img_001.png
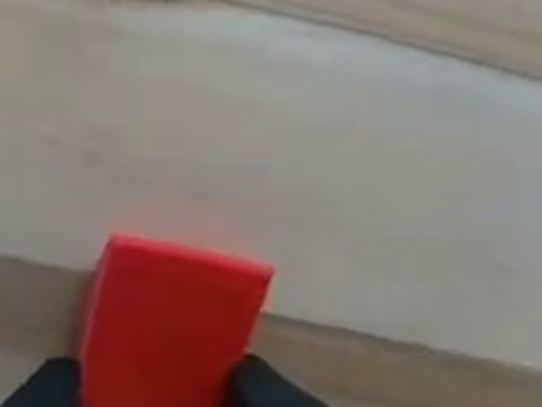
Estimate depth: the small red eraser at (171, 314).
About 9.8 cm.
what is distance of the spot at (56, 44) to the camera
About 9.1 cm.
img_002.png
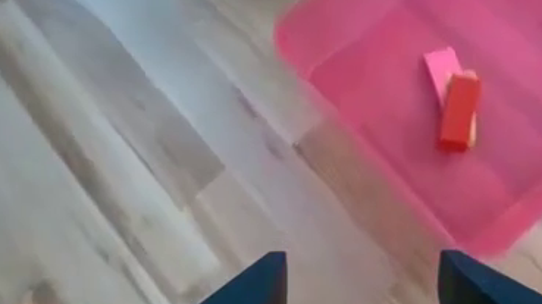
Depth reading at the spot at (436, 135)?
About 32.4 cm.
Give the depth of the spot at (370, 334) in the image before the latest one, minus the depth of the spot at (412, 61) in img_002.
-22.9 cm.
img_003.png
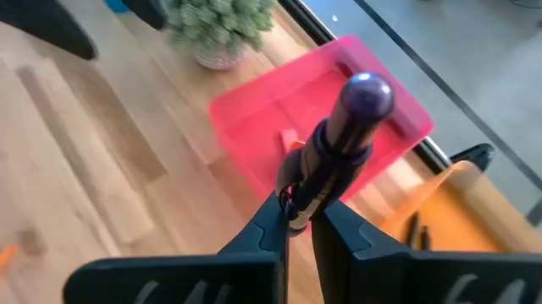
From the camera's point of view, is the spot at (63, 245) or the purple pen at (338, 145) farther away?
The spot at (63, 245).
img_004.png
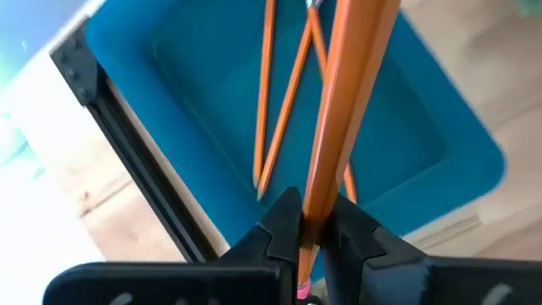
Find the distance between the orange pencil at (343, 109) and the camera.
About 5.7 cm.
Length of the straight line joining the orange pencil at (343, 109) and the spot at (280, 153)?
About 22.1 cm.
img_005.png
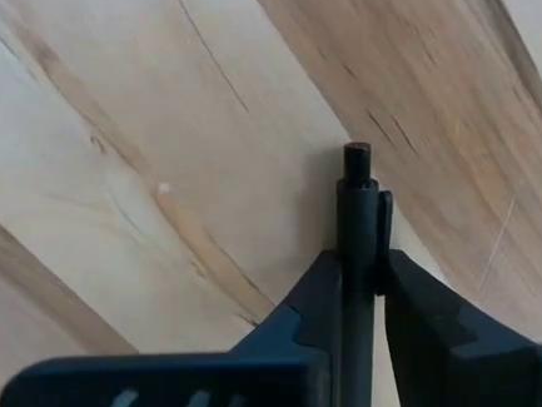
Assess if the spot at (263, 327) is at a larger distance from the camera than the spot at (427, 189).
Nope.
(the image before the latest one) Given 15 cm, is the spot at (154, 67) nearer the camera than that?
Nope.
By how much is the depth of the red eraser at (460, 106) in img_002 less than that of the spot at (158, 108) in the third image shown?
7.2 cm.
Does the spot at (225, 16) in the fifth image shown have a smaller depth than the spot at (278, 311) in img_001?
Yep.
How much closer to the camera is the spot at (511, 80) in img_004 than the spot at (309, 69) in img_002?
13.6 cm.
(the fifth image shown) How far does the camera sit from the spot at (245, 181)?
About 10.2 cm.
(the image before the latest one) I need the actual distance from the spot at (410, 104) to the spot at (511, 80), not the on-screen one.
About 7.2 cm.
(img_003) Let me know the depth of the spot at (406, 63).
About 181.2 cm.
